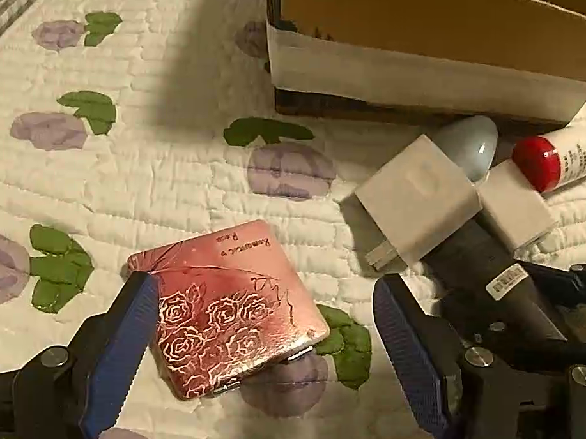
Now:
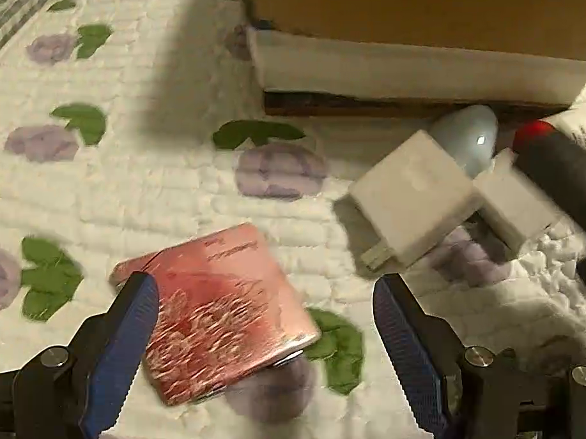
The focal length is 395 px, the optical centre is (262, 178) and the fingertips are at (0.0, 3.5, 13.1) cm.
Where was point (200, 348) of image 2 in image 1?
[216, 343]
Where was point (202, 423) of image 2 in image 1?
[217, 417]
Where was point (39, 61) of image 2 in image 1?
[45, 46]
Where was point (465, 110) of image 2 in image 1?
[468, 120]
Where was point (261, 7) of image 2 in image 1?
[284, 8]
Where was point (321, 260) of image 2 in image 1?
[329, 258]
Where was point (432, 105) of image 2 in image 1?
[437, 114]
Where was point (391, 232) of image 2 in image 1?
[395, 234]
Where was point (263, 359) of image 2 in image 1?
[276, 355]
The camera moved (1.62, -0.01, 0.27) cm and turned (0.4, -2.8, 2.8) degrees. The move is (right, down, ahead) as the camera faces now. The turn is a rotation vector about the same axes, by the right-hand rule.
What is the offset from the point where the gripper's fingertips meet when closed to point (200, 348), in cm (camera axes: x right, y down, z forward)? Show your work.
In image 1: (216, 343)
Lens distortion: large, but it has little effect on this depth
With the camera's turn undone = (216, 343) rotated by (-0.4, 2.8, -2.8) degrees = (244, 347)
Disparity in x = 244 - 200 = 44 px
Pixels from centre = 244 - 262 = -18 px
Depth = (focal length * move right - pixels from centre * move ahead) / disparity = (395 * 1.62 - (-18) * 0.27) / 44 = (639.9 - (-4.86)) / 44 = 644.76 / 44 = 14.7 cm
Right of the camera ≈ -2.5 cm
Down from the camera ≈ 6.9 cm
Offset = (right, down, depth) - fingertips = (-2.5, 6.9, 14.7) - (0.0, 3.5, 13.1) = (-2.5, 3.4, 1.6) cm
Is that point where the fingertips would close? no
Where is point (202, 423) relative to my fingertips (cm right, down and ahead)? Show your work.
In image 1: (217, 417)
Lens distortion: too large to triangulate
Depth ≈ 12.9 cm
Right of the camera ≈ -2.3 cm
Down from the camera ≈ 9.4 cm
Offset = (right, down, depth) - fingertips = (-2.3, 9.4, 12.9) - (0.0, 3.5, 13.1) = (-2.3, 5.9, -0.2) cm
Is that point where the fingertips would close? no
